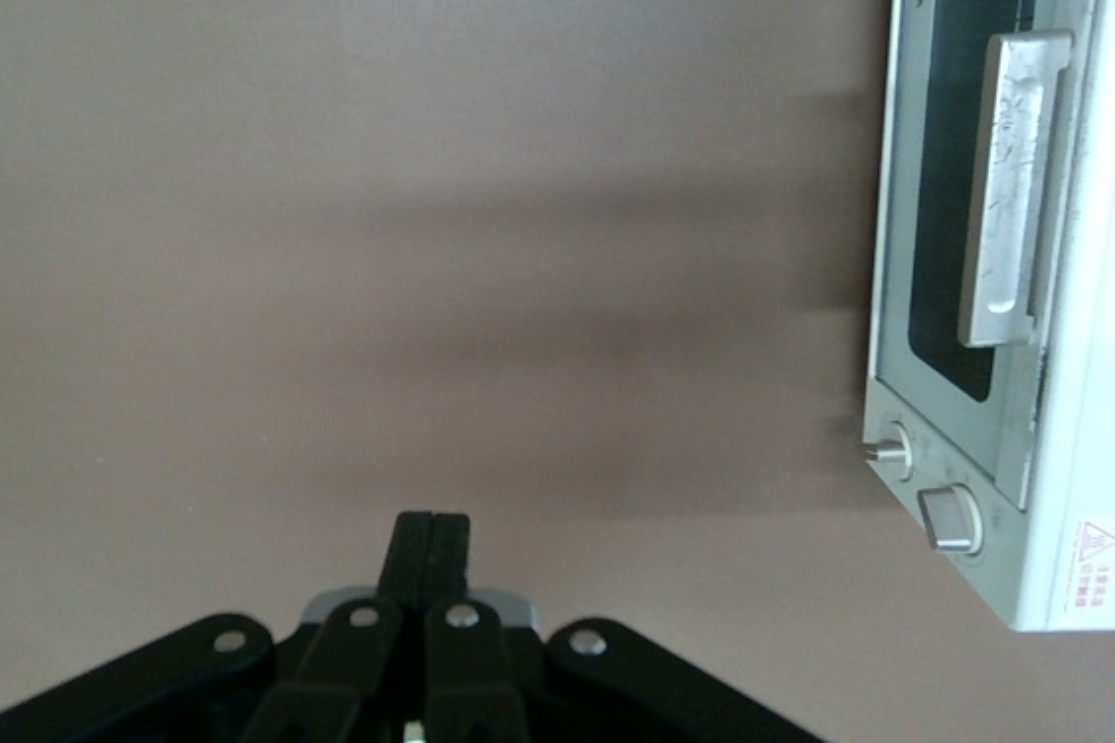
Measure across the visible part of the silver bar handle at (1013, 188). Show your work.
Physical size ≈ 13.5 cm
Endpoints: (995, 347), (1031, 33)
Apparent size = √((1031 - 995)² + (347 - 33)²) = 316 px
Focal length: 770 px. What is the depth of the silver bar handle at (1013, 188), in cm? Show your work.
Depth = focal length · physical size / apparent size = 770 · 13.5 / 316 = 32.9 cm
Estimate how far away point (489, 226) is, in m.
0.527
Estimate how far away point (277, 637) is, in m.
0.625
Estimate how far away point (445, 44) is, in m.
0.496
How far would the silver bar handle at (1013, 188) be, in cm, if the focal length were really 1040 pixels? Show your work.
Depth = focal length · physical size / apparent size = 1040 · 13.5 / 316 = 44.4 cm
